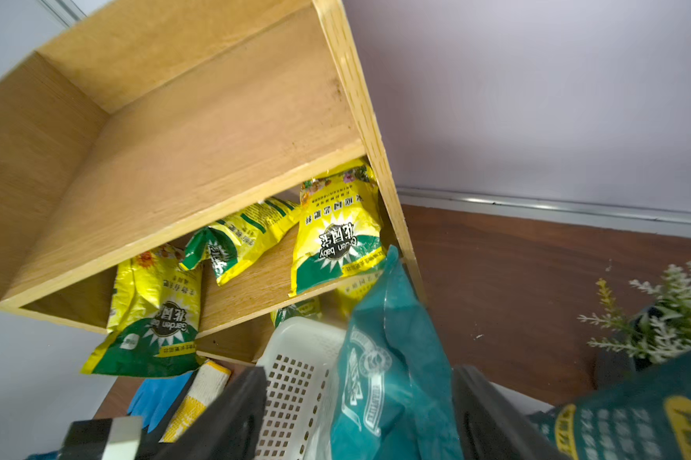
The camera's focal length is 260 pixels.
From the fingertips, the distance to the small plant comes to 0.264 metres.
The lateral correction needed for the white perforated basket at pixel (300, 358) is to the left.
To line the gripper up with the larger yellow-green bag at pixel (339, 245), it needs to move 0.005 metres to the left.
